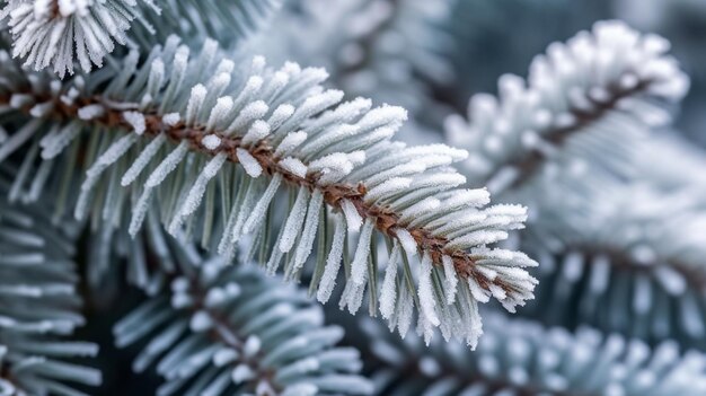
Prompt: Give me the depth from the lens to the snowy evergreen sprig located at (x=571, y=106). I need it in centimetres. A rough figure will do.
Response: 36 cm

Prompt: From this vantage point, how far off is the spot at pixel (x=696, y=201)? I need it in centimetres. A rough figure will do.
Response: 41 cm

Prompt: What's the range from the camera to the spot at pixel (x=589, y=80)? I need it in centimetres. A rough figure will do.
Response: 36 cm

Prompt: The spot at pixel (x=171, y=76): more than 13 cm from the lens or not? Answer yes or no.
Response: yes

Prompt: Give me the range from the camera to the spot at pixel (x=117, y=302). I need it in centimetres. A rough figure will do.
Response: 35 cm

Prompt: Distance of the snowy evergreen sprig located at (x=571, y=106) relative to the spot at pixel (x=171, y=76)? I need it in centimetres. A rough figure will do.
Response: 12 cm

